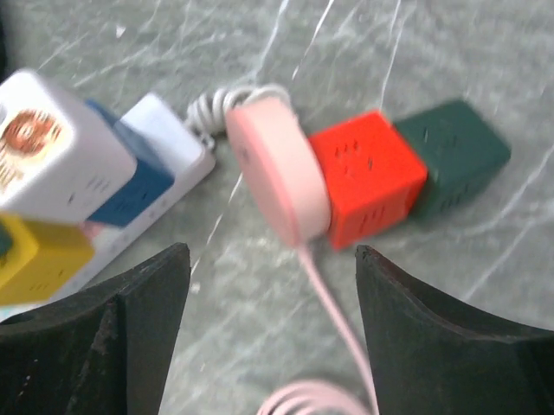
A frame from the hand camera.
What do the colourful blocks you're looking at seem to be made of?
They seem to be made of shiny plastic.
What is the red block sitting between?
The red block is between the pink piece and the dark green block.
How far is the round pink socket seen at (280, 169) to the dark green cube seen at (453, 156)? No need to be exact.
11 centimeters
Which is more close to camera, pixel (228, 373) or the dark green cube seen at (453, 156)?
the dark green cube seen at (453, 156)
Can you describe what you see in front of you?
I see colourful blocks and a pink piece with a cord on a grey marbled surface, with my two black gripper fingers in the foreground.
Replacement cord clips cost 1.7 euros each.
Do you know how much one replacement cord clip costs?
One replacement cord clip costs 1.7 euros.
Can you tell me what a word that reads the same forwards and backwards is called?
It is called a palindrome.
